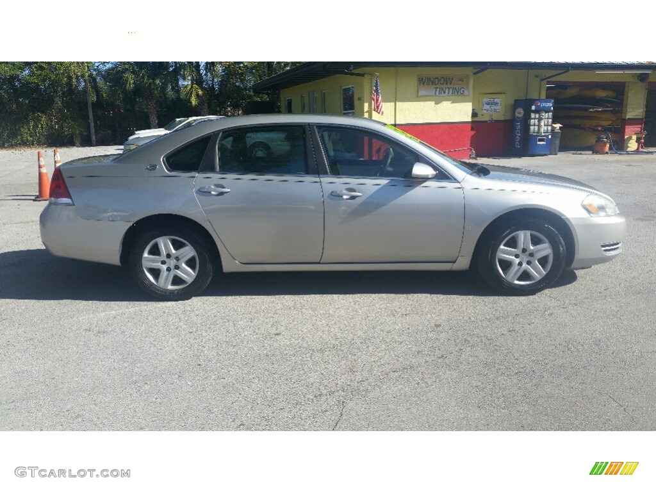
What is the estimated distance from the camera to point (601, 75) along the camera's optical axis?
2169 centimetres

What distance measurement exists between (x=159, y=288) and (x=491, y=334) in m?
2.76

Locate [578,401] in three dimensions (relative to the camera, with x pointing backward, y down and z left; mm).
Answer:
(-3320, 899, -1442)

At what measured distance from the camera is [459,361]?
3.84 meters

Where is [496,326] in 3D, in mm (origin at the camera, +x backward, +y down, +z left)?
(-4426, 618, -1297)

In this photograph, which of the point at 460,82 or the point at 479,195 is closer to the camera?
the point at 479,195

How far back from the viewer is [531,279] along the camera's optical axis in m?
5.07

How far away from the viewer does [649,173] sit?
1470 cm

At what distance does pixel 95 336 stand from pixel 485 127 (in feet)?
59.4

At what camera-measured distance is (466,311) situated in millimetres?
4734

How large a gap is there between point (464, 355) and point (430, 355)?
0.74 ft

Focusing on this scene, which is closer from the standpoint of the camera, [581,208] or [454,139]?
[581,208]

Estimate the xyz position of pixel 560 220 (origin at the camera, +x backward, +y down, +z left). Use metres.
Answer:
(-5.03, -0.23, -2.03)

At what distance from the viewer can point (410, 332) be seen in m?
4.32

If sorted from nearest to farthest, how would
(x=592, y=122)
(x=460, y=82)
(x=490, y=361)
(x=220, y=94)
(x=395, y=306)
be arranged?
(x=490, y=361)
(x=395, y=306)
(x=460, y=82)
(x=592, y=122)
(x=220, y=94)

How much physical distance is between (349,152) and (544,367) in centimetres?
244

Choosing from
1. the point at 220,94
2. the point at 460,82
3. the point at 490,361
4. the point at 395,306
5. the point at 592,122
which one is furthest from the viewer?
the point at 220,94

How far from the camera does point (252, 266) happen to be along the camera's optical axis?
4996 mm

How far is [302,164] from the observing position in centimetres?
495

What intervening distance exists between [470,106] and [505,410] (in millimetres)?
17350

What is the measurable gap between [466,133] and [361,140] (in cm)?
1532

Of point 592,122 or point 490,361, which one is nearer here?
point 490,361

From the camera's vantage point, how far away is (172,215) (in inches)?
193
